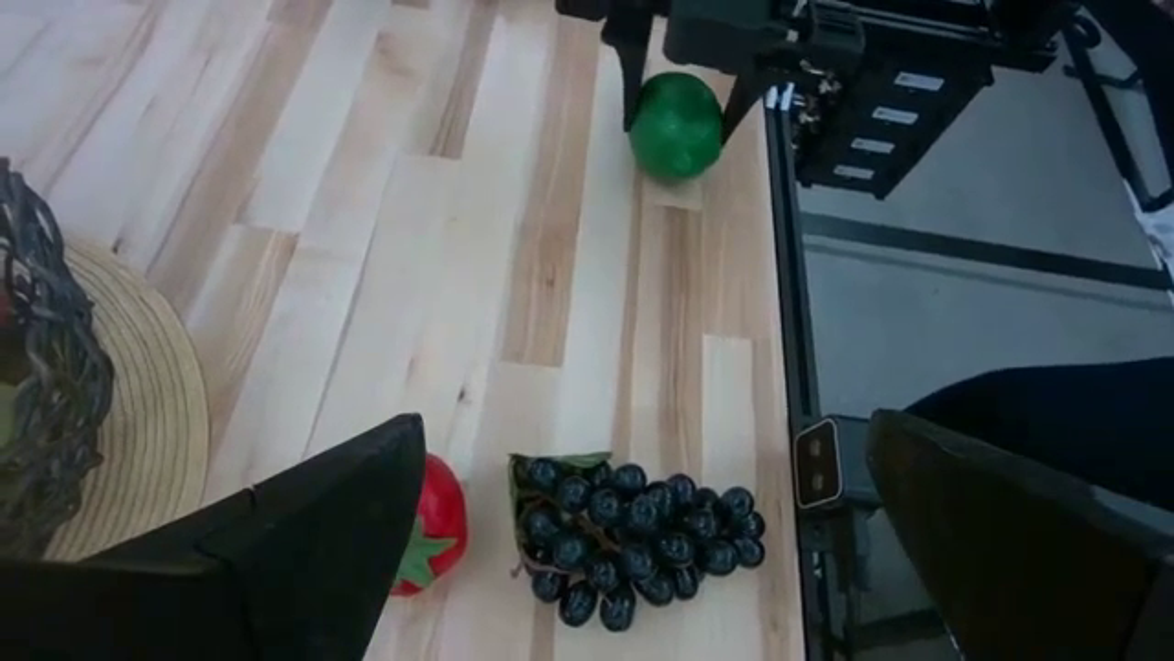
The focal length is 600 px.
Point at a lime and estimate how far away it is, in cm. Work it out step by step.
Pixel: (677, 147)
Edges: (631, 127), (721, 127)
Apparent size = 721 - 631 = 90 px
Physical size ≈ 6.2 cm
Depth = focal length * physical size / apparent size = 600 * 6.2 / 90 = 41.3 cm
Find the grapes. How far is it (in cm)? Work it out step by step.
Pixel: (624, 540)
Edges: (516, 541), (763, 546)
Apparent size = sqrt((763 - 516)^2 + (546 - 541)^2) = 247 px
Physical size ≈ 12.2 cm
Depth = focal length * physical size / apparent size = 600 * 12.2 / 247 = 29.6 cm
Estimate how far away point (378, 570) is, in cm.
8.9
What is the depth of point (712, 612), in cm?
30.7
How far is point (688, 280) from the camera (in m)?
0.402
